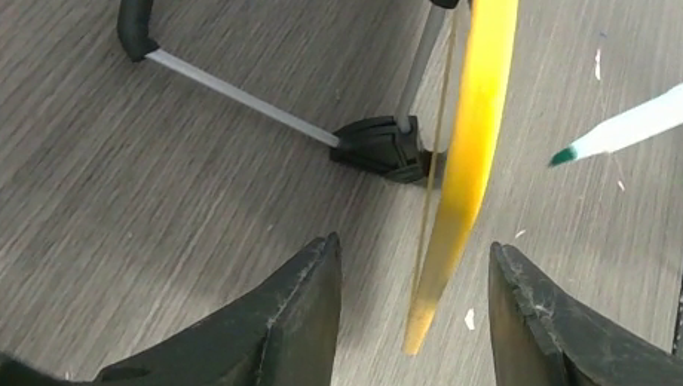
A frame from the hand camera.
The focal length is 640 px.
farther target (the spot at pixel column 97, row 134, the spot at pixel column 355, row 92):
The spot at pixel column 355, row 92
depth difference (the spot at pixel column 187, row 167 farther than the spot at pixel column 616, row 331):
6 in
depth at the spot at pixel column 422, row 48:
13 in
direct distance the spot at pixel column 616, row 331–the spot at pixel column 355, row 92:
9 in
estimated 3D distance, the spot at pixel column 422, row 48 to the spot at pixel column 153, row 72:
6 in
